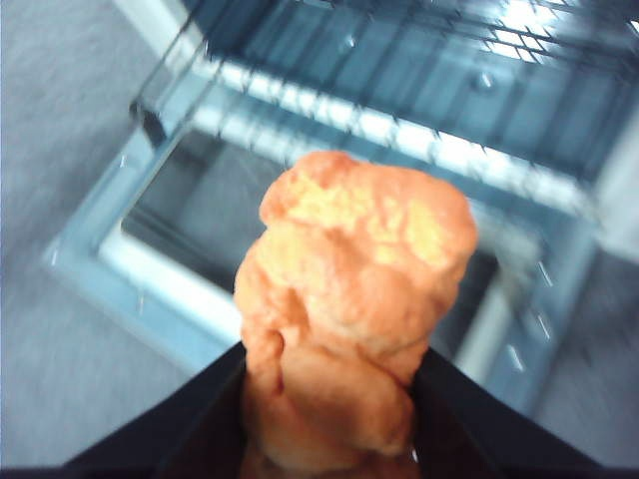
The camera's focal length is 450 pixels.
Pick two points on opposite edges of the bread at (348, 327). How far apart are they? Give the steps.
True size ≈ 4.3 cm
Edge pixels: (234, 300), (427, 347)
Apparent size = √((427 - 234)² + (347 - 300)²) = 199 px
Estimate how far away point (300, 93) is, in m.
0.28
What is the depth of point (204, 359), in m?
0.29
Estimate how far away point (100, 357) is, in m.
0.30
